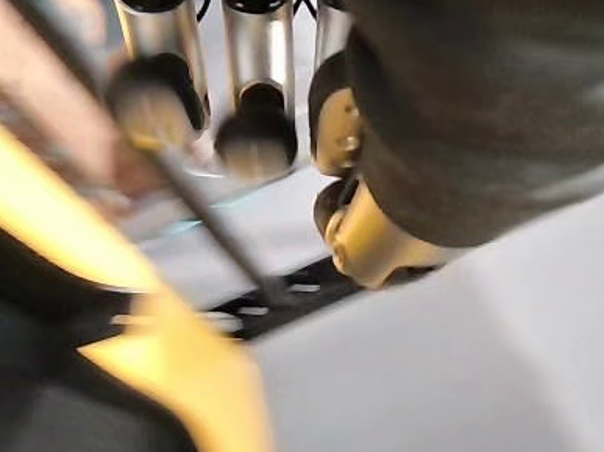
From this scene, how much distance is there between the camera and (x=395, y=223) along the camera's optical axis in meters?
0.083

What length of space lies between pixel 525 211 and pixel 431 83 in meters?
0.027

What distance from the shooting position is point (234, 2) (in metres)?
0.112

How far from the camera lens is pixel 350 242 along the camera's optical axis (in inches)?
3.96

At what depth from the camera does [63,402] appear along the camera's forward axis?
17.9 cm

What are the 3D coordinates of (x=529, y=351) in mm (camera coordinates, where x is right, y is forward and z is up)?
(308, 653, -167)

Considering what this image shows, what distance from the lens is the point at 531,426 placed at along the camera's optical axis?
61.4cm

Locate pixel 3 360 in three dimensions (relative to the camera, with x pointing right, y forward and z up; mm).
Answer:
(-101, 161, -45)

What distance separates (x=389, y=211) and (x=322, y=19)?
4.8 cm

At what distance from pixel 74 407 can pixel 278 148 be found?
5.21 inches

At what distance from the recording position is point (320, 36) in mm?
102

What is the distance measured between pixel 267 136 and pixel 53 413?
0.427ft

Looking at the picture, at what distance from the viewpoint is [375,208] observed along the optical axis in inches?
3.34

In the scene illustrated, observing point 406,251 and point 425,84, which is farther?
point 406,251

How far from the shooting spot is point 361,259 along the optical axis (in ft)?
0.326

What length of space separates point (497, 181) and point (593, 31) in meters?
0.023

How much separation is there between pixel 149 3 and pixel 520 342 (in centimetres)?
68.8

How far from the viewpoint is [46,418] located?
0.169m

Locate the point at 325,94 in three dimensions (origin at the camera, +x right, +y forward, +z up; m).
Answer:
(0.005, 0.103, 0.030)
